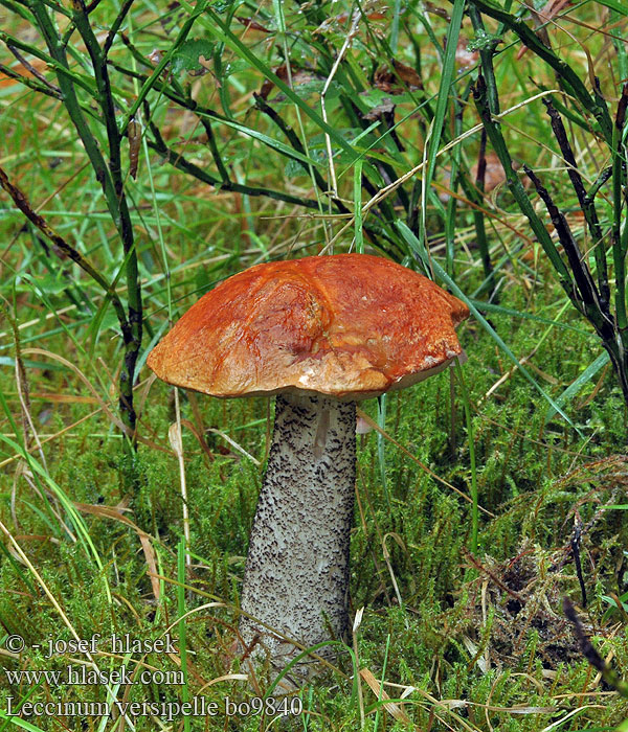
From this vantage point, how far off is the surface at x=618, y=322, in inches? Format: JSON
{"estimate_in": 20.0}
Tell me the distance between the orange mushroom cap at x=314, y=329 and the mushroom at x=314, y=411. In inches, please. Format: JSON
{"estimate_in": 2.4}
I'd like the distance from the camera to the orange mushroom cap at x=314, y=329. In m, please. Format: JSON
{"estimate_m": 0.415}
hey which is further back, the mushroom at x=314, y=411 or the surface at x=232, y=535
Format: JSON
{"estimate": "surface at x=232, y=535"}
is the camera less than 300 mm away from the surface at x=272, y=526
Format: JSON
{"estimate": false}
